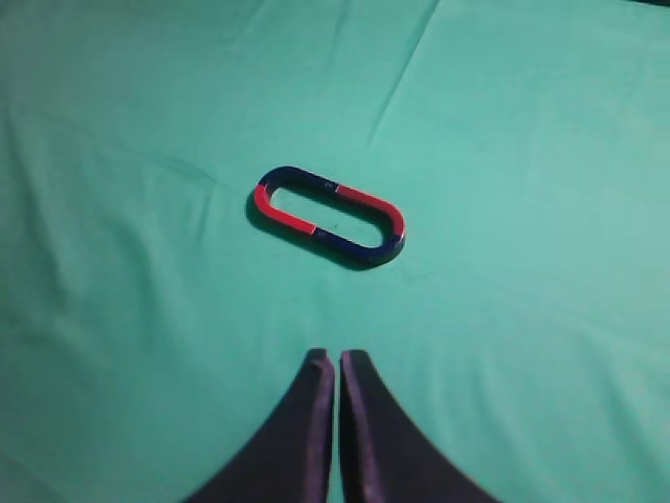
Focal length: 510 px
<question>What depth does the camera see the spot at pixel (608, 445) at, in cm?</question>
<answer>40.3 centimeters.</answer>
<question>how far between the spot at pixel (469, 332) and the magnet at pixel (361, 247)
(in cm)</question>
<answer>12.2 centimeters.</answer>
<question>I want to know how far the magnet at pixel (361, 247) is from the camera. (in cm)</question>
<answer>47.9 centimeters.</answer>
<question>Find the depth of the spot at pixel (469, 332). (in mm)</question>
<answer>453 millimeters.</answer>
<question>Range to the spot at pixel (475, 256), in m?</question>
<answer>0.480 meters.</answer>
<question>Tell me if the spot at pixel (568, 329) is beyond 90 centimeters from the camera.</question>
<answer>No.</answer>
